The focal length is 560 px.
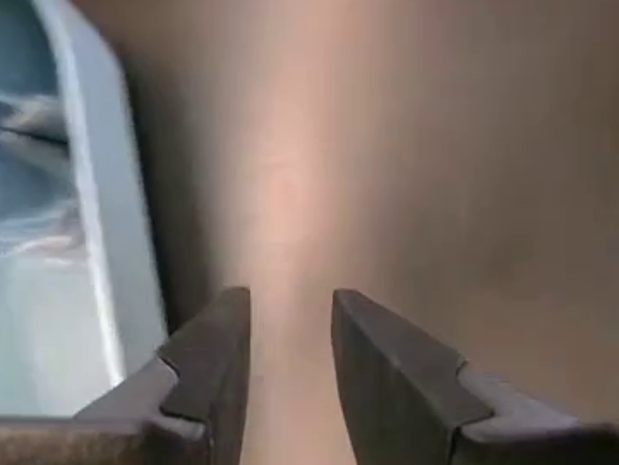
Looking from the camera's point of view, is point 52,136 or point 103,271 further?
point 52,136

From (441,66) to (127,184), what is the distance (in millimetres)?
144

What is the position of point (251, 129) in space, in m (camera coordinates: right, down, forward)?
(-0.028, -0.048, 0.258)

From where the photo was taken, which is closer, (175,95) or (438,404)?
(438,404)

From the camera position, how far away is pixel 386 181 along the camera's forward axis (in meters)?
0.250

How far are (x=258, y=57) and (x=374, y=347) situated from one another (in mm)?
204

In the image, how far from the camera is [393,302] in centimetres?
25.1

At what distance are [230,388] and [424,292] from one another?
0.185 metres

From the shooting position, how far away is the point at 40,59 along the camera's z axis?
0.207 metres

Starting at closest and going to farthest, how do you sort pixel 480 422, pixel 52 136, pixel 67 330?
pixel 480 422 < pixel 52 136 < pixel 67 330

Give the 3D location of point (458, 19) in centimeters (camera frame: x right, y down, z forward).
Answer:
(6.3, -9.1, 24.5)

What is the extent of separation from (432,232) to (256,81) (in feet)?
0.344

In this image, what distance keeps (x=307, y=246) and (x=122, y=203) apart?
0.085 m

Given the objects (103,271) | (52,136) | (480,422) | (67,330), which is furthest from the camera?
(67,330)

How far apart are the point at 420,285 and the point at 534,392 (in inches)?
2.46

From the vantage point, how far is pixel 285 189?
10.08 inches

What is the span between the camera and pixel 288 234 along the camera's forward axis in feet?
0.841

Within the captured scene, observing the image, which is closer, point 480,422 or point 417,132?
point 480,422

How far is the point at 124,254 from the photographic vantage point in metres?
0.206

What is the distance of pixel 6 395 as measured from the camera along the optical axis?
0.903 ft

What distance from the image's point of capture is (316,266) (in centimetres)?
25.5

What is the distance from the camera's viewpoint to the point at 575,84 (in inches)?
9.43

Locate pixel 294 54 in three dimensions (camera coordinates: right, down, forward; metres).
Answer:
(-0.008, -0.082, 0.255)
